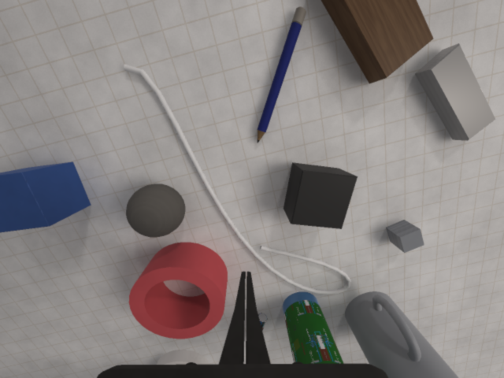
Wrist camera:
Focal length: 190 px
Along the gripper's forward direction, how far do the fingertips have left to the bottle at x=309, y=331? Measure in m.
Roughly 0.07 m.
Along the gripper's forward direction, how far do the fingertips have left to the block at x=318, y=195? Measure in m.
Roughly 0.08 m.
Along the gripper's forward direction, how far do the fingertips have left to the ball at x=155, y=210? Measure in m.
Roughly 0.07 m.
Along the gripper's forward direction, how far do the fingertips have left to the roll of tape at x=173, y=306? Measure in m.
Roughly 0.10 m.
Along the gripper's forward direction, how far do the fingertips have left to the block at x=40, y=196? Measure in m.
Roughly 0.07 m.
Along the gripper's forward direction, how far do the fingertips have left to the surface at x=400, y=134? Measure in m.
Roughly 0.13 m.
